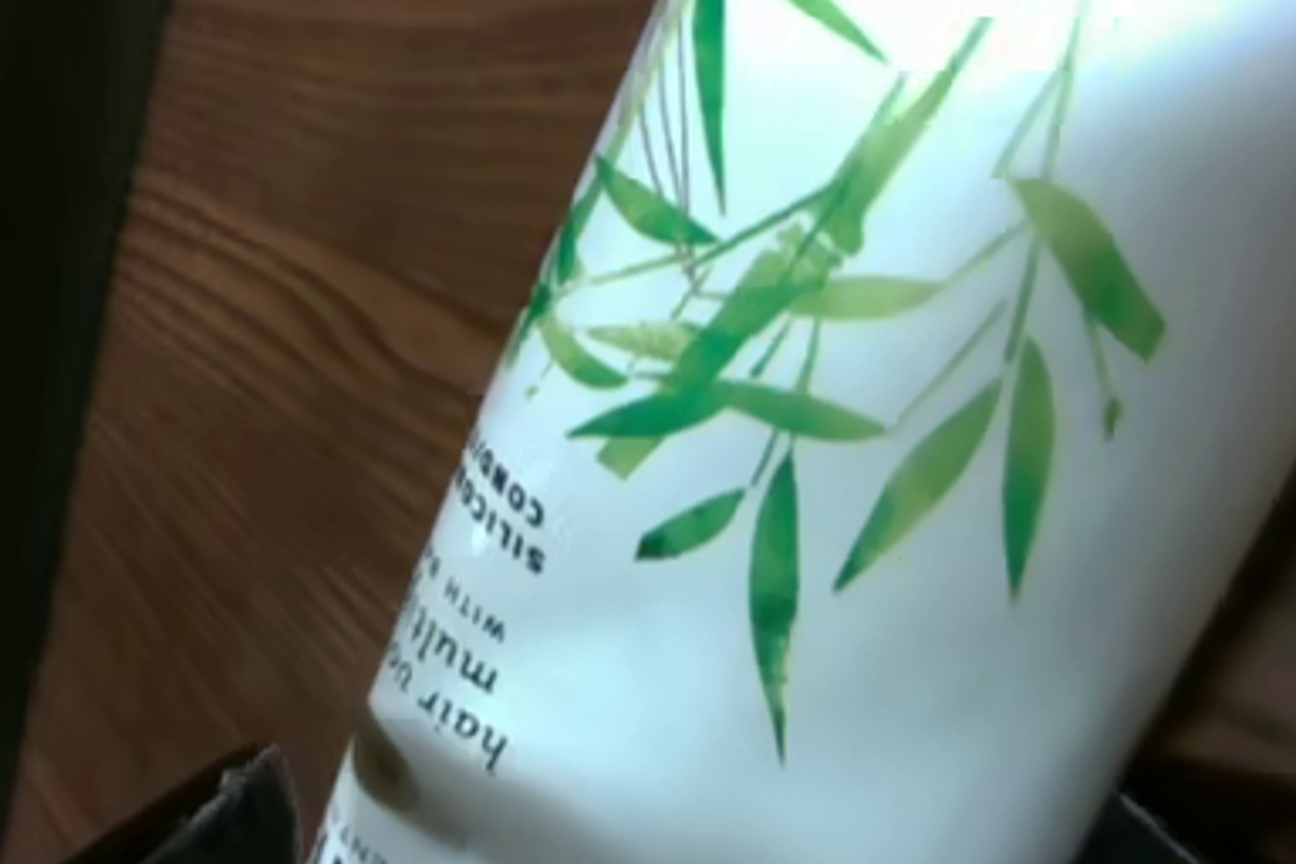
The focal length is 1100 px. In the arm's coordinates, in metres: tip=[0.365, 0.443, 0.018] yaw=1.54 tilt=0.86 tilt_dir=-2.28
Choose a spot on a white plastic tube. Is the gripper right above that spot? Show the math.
White plastic tube: at (1074, 55)
Where the gripper would land: (669, 805)
Offset right in the picture ≈ 0.040 m
Offset up in the picture ≈ 0.052 m
Picture right, in the arm's axes = (cos(yaw), sin(yaw)) = (cos(1.54), sin(1.54)) = (0.031, 1.000)
Picture up, in the arm's axes = (-sin(yaw), cos(yaw)) = (-1.000, 0.031)
Move = offset right × picture right + offset up × picture up = 0.040 × (0.031, 1.000) + 0.052 × (-1.000, 0.031) = (-0.051, 0.042) m
Goal = tip + move = (0.365, 0.443) + (-0.051, 0.042) = (0.314, 0.485) m
Length of the move = √((-0.051)² + 0.042²) = 0.066 m
Lined up (within 0.02 m)? 0.066 ≥ 0.02, so no
